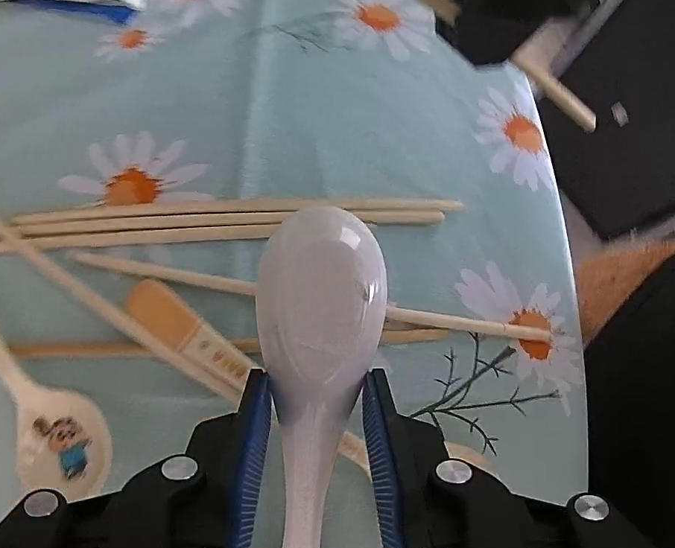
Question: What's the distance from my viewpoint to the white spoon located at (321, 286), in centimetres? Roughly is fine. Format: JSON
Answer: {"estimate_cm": 11}

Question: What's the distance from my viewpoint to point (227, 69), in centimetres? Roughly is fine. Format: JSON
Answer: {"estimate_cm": 18}

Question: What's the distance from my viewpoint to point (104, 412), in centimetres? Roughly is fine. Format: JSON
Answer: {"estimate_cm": 13}

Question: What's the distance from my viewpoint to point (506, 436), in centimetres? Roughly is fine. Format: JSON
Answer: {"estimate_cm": 15}

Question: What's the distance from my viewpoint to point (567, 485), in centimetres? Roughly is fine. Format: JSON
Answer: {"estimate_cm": 15}

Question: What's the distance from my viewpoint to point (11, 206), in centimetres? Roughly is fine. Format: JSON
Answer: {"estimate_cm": 15}

